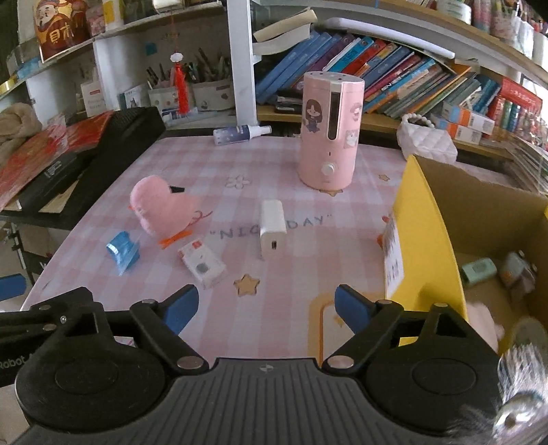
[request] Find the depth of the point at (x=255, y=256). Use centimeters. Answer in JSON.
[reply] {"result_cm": 28.0}
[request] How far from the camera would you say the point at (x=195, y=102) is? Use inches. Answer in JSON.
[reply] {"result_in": 24.9}
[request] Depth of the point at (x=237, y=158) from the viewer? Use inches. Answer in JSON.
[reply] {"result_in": 17.5}
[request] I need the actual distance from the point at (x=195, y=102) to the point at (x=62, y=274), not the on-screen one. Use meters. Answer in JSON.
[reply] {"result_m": 0.558}
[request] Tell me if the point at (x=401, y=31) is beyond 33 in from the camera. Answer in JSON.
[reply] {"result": false}
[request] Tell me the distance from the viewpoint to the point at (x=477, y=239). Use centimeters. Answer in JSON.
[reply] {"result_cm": 23.6}
